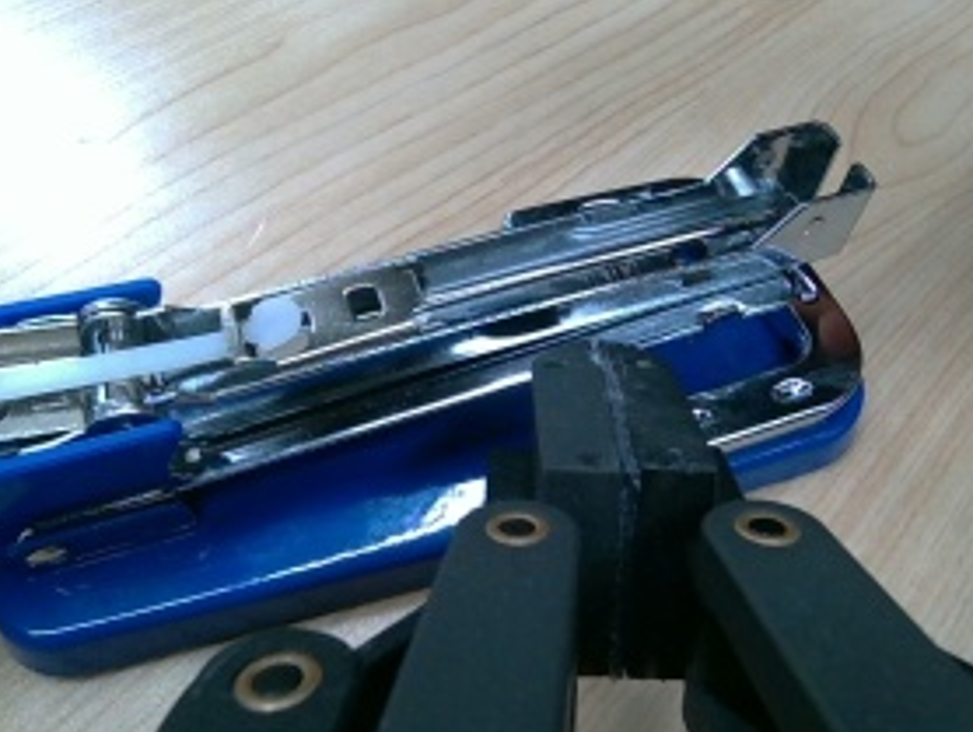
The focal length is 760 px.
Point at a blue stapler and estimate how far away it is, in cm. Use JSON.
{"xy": [211, 460], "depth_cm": 10.0}
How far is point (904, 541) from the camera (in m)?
0.12
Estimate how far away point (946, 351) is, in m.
0.14
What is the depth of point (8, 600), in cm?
9.7
